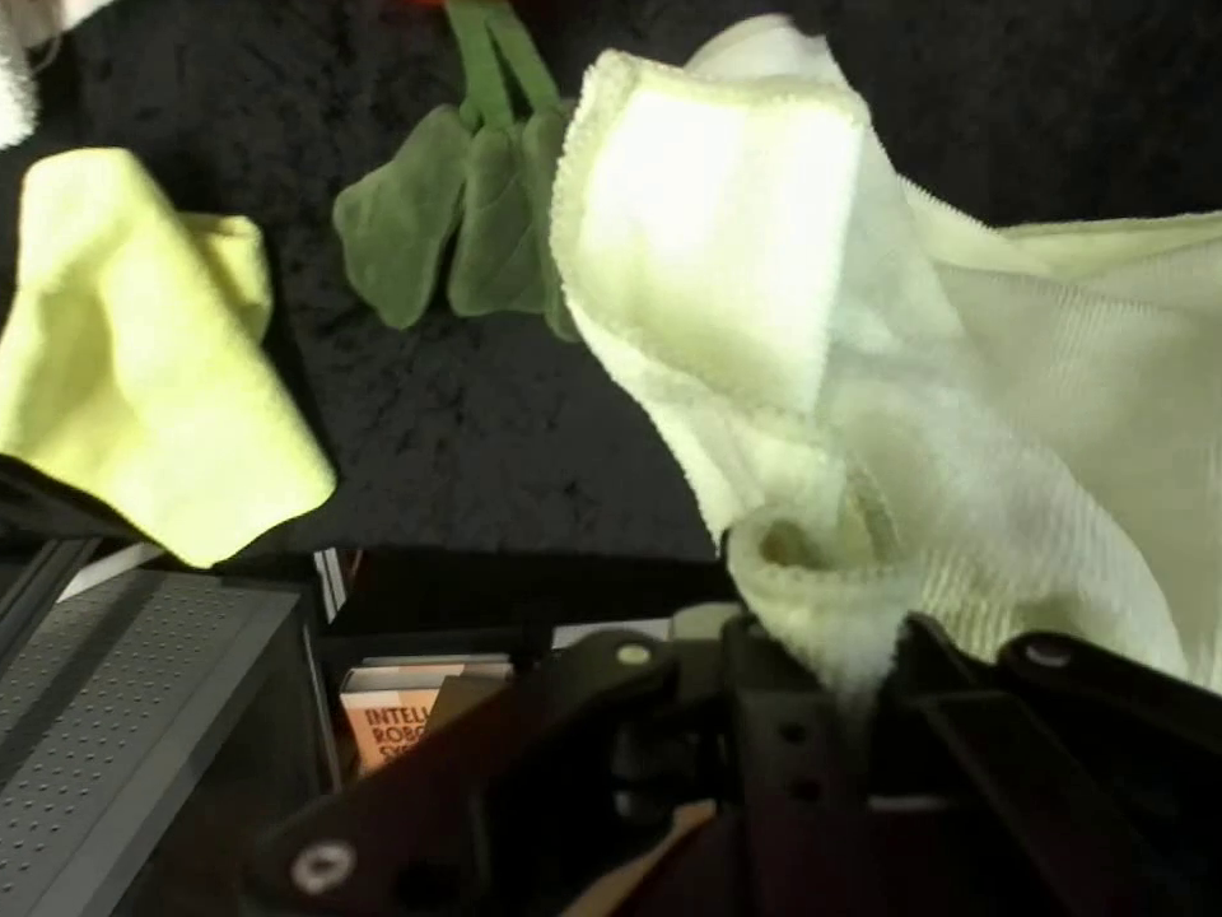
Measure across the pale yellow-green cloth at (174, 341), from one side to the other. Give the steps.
Actual size ~ 13.5 cm
Edges: (92, 495), (242, 217)
Size in the image = sqrt((242 - 92)**2 + (495 - 217)**2) = 316 px
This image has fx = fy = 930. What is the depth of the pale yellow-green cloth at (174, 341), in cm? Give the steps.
Distance from the camera = focal length * actual size / size in the image = 930 * 13.5 / 316 = 39.7 cm
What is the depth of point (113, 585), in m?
1.504
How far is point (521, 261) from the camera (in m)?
0.337
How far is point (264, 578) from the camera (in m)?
1.511
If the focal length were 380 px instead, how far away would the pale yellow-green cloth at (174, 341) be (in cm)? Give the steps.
Distance from the camera = focal length * actual size / size in the image = 380 * 13.5 / 316 = 16.2 cm
